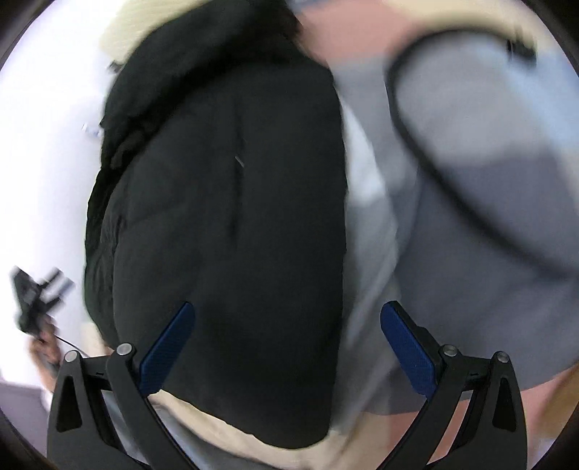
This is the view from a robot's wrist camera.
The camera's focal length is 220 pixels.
Find the depth of the point at (207, 91). Use inches.
Answer:
8.6 inches
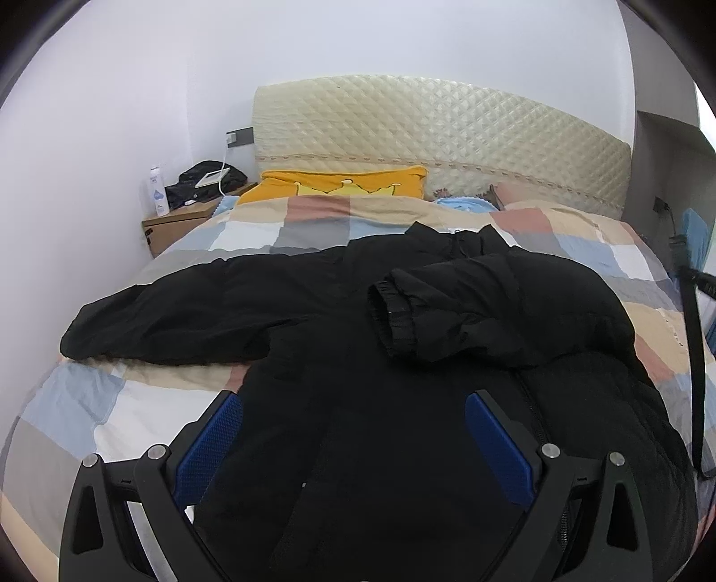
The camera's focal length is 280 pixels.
Find the depth of the point at (200, 107). Use inches.
Answer:
37.0 inches
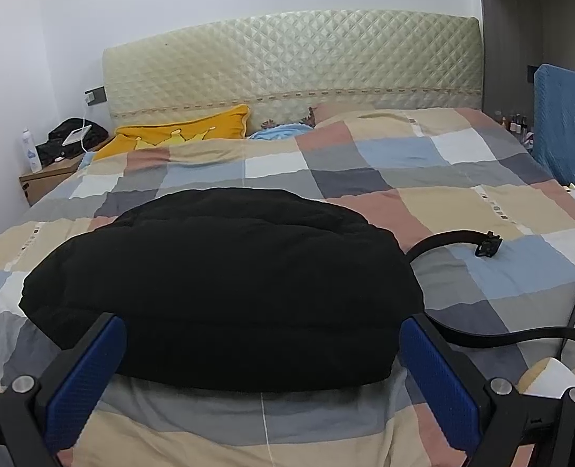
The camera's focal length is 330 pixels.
Find the depth of the quilt @ (477, 201). Use inches.
Answer:
27.8 inches
